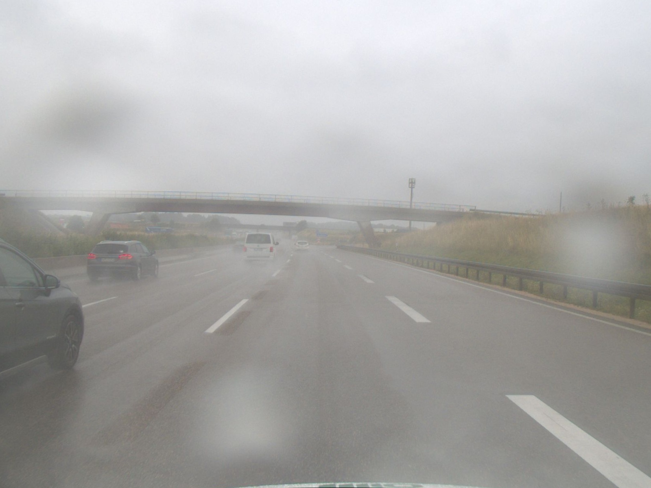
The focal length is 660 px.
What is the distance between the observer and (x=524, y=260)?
34.1m

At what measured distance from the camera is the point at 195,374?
25.2 ft

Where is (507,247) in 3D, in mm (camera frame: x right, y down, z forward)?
(10966, 184, 39364)

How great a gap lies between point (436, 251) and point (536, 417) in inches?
2063

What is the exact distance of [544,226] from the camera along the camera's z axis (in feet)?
128

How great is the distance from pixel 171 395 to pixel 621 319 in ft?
34.5

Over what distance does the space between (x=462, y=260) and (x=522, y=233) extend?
5668 millimetres

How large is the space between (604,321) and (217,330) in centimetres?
767

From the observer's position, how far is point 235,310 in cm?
1448

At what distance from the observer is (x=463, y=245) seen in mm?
50047

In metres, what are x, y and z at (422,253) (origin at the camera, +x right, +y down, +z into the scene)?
(9.17, 0.89, 62.04)

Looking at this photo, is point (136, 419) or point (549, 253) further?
point (549, 253)

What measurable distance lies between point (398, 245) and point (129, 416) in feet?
156

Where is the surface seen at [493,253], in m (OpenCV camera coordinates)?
(10.59, 0.59, 41.15)

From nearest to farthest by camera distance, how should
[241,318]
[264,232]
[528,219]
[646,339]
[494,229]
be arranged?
[646,339], [241,318], [264,232], [528,219], [494,229]

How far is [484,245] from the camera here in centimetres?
4476

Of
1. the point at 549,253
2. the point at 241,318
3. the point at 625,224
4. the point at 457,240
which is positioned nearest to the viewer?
the point at 241,318

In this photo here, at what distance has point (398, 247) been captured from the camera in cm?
5213

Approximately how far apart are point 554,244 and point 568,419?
27.6 metres

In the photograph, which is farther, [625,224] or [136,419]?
[625,224]

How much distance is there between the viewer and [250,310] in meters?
14.5

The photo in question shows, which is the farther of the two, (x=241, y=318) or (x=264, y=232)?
(x=264, y=232)

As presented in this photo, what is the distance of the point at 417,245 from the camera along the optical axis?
69.8 meters
